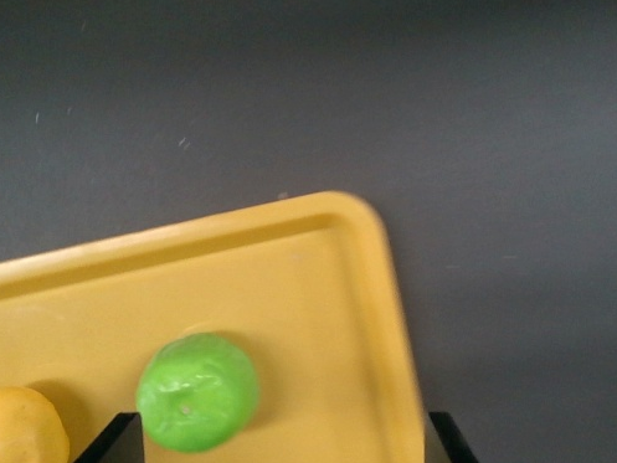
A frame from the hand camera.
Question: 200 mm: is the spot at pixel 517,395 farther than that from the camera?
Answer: Yep

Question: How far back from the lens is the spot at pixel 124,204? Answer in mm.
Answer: 345 mm

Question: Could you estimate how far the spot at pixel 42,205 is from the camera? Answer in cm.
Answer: 34.3 cm

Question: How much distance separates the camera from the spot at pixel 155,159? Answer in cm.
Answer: 34.7 cm

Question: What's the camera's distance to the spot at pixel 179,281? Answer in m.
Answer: 0.344 m

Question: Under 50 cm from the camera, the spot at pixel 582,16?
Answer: Yep

